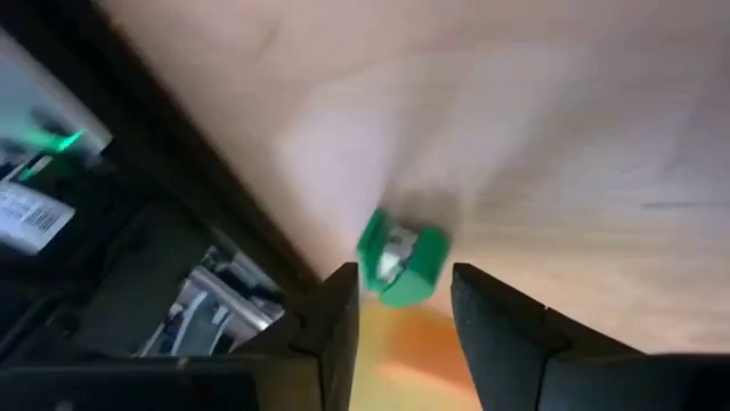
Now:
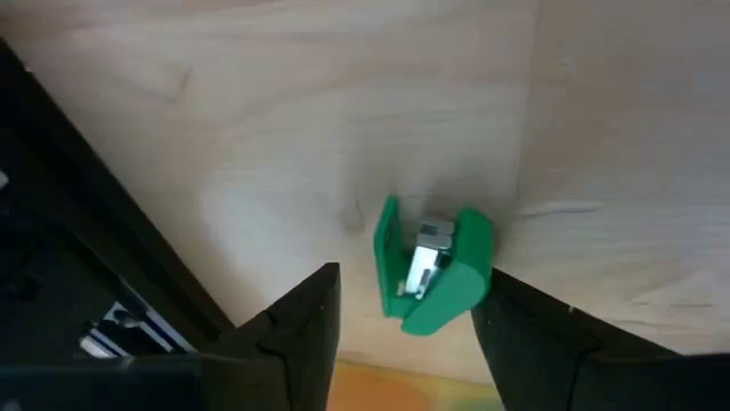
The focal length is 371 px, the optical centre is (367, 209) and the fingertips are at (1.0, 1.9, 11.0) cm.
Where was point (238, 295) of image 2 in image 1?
[313, 231]
